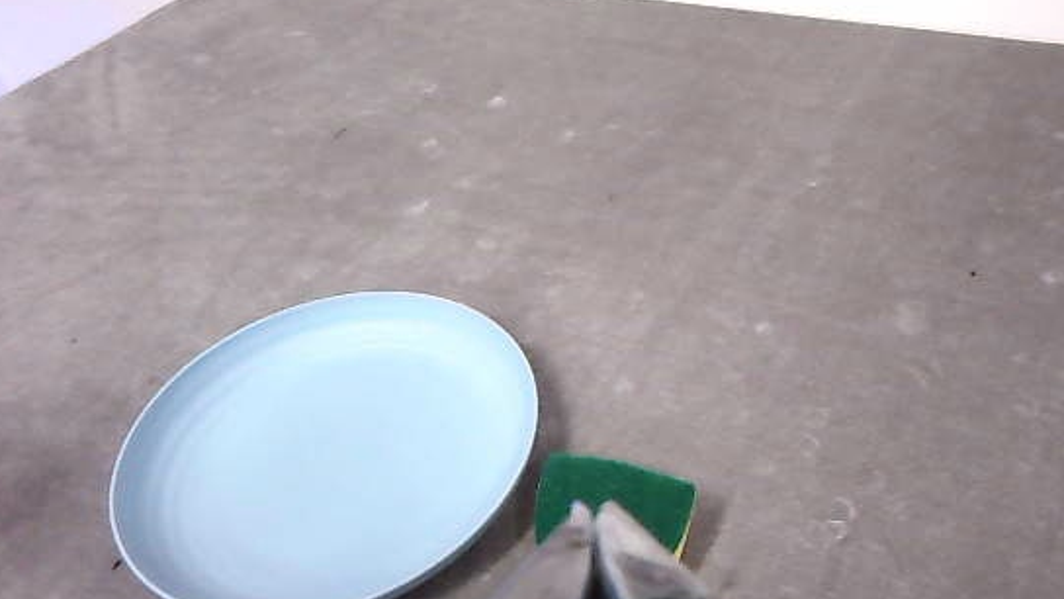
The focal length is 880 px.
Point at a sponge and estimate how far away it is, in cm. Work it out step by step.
Position in the image: (656, 498)
Opposite edges: (536, 495), (692, 512)
Size in the image = √((692 − 536)² + (512 − 495)²) = 157 px
Physical size ≈ 6.5 cm
Distance from the camera = focal length × physical size / size in the image = 880 × 6.5 / 157 = 36.4 cm
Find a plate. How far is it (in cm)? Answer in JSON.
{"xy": [331, 453], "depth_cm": 43.2}
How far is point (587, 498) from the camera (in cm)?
36.4
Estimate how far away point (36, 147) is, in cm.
69.3
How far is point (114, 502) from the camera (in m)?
0.39
